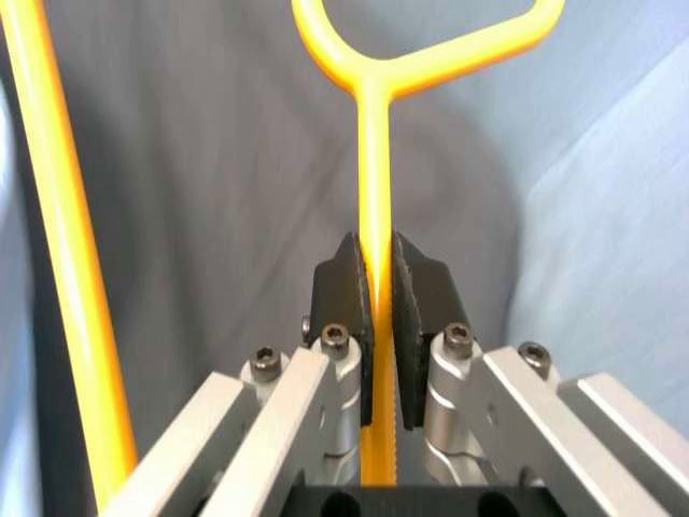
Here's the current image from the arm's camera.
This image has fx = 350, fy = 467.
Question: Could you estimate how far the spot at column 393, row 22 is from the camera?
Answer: Depth: 34.9 cm.

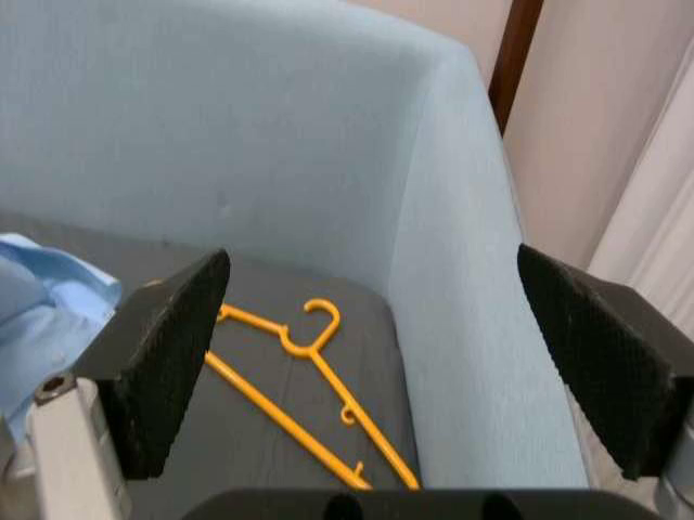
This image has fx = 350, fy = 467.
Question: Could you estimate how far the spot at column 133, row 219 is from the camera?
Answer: Depth: 69.7 cm.

